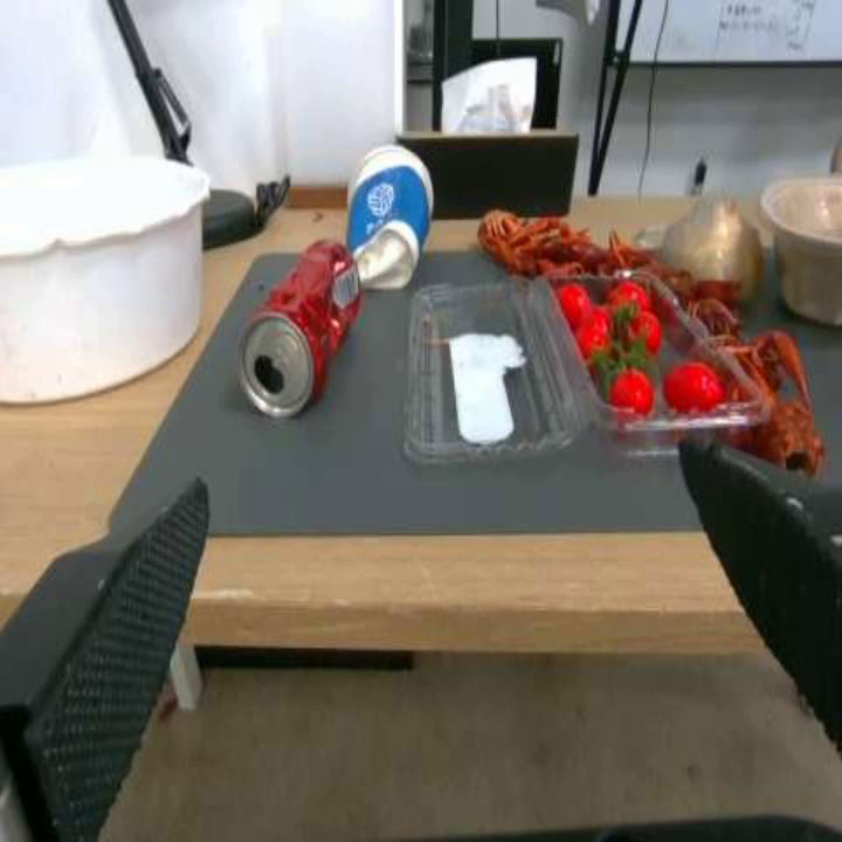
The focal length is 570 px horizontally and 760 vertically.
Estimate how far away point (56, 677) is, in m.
0.071
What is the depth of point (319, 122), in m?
0.784
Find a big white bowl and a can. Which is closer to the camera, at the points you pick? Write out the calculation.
Big white bowl: at (52, 276), depth ~ 35.7 cm
Can: at (391, 185), depth ~ 57.7 cm
Compare the depths: 35.7 < 57.7
Closer to the camera: big white bowl
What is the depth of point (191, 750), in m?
1.085
